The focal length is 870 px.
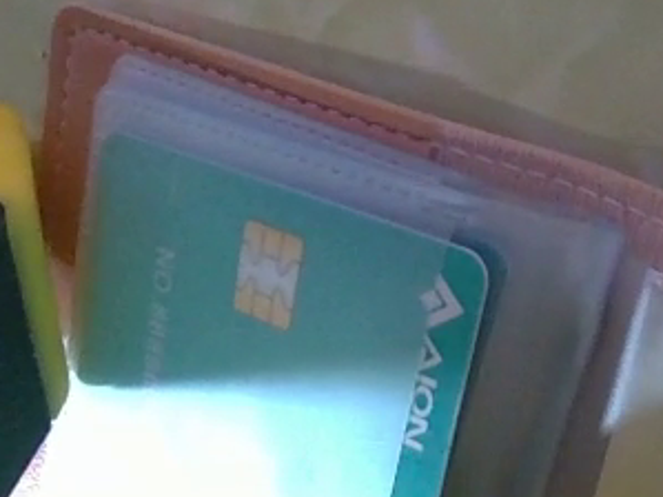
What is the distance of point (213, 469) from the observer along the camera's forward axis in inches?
4.55

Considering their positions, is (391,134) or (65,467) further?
(65,467)

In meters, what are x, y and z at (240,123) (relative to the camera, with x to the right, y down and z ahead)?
(-0.011, -0.015, 0.106)

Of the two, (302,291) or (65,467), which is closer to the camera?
(302,291)

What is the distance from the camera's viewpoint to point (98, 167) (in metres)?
0.116

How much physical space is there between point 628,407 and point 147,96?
0.226 feet

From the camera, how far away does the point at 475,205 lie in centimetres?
9.4

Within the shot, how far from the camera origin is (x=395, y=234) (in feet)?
0.317

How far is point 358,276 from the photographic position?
0.328 ft

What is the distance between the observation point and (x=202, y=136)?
0.107 m

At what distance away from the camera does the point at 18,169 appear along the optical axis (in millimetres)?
104

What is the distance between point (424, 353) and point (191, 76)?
45 mm

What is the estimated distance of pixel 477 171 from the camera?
95 millimetres

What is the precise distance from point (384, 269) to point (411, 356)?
10mm

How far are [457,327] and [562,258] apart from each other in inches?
0.54

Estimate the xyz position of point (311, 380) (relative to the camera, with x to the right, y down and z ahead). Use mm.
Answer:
(-2, 16, 106)

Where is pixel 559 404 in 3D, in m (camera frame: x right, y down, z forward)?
(0.026, 0.018, 0.096)

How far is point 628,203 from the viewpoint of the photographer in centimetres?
8.9

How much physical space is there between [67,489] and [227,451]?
30 mm

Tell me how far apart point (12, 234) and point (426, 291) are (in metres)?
0.044
